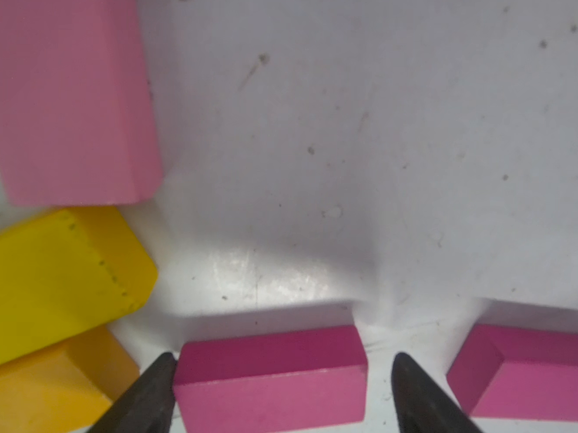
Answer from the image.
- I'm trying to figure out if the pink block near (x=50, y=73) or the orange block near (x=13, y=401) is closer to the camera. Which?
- The pink block.
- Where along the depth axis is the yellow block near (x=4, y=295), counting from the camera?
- About 7.3 centimeters.
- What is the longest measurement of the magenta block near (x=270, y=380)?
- About 5.9 centimeters.
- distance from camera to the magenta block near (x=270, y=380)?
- About 8.8 centimeters.
